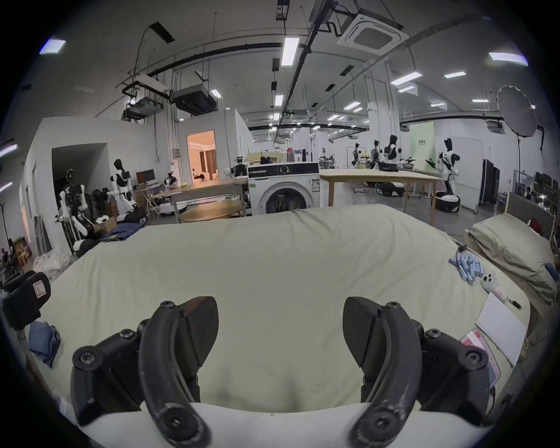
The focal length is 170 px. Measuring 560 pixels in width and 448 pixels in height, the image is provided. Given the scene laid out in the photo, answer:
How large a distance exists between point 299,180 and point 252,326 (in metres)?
1.167

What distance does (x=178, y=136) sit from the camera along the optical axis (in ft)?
16.547

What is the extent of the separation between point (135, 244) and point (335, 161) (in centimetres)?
778.6

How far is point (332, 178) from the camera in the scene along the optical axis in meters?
1.294

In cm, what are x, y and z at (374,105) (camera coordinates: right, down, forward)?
(363.7, -455.6, 461.1)

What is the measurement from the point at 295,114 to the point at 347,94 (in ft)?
9.368

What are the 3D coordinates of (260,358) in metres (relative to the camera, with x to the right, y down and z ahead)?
(-0.032, 0.224, 0.218)

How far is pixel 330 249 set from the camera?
0.525 metres

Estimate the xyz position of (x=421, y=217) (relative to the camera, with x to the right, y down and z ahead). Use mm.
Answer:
(2458, -121, 2200)

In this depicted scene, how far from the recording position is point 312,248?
54.7 cm

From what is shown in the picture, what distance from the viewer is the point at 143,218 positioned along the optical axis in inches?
110.23

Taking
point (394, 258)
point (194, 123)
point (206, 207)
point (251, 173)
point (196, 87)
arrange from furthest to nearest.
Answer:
point (194, 123)
point (196, 87)
point (206, 207)
point (251, 173)
point (394, 258)

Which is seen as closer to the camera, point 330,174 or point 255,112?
point 330,174

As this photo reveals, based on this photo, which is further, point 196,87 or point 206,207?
point 196,87

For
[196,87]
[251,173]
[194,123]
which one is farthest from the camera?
[194,123]

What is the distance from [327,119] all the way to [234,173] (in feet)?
23.006

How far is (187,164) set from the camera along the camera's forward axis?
217.06 inches

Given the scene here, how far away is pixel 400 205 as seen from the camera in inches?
111.92

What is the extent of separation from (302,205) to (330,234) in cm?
80.6

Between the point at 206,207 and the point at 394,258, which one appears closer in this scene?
the point at 394,258

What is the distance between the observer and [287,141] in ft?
23.243

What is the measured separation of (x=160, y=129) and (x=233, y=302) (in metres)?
6.646

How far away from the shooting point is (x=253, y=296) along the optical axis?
0.362 metres
